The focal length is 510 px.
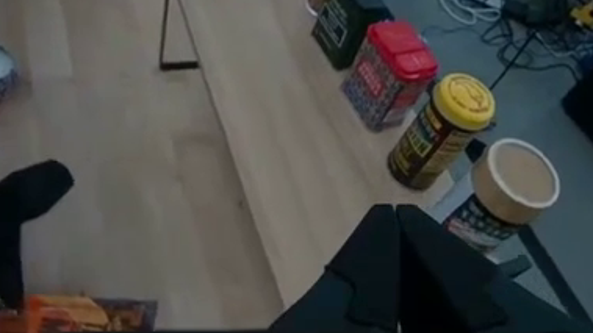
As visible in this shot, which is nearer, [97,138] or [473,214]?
[473,214]

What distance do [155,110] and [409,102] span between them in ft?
1.021

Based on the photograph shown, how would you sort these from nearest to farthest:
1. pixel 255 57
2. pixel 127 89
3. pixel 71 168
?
pixel 255 57, pixel 71 168, pixel 127 89

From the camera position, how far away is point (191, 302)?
1.640 feet

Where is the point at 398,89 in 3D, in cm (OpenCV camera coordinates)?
(8.8, -6.6, 43.0)

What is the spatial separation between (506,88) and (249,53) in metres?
1.808

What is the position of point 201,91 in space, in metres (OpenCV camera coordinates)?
(-0.117, -0.094, 0.645)

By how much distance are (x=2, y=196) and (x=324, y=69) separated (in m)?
0.296

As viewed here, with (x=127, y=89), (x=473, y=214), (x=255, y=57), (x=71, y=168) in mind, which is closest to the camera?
(x=473, y=214)

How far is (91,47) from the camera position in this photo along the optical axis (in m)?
0.642

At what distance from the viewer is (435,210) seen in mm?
401

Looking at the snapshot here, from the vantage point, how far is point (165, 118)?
60.9 centimetres

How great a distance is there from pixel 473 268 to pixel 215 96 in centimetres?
40.6

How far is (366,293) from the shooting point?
0.067 metres

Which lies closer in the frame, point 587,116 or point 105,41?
point 105,41

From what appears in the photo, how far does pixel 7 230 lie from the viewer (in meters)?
0.384

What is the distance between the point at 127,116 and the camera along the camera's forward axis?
0.598 meters

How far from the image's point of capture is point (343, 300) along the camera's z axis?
0.065m

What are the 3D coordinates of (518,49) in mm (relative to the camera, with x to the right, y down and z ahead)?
(1022, -538, 2215)

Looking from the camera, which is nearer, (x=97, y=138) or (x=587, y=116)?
(x=97, y=138)

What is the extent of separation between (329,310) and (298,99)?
0.427 m

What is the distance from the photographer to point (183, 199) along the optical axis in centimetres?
55.7

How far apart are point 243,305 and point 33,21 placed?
0.435m
